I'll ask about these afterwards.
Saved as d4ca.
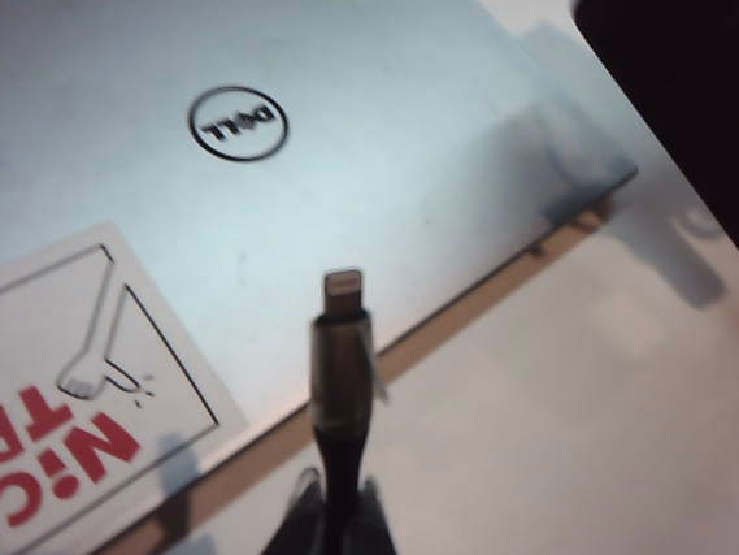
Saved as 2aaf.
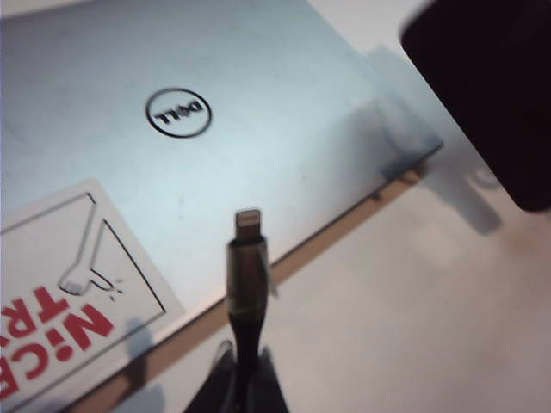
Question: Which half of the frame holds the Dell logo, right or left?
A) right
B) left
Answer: B

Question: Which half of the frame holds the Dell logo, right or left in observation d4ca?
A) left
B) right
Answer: A

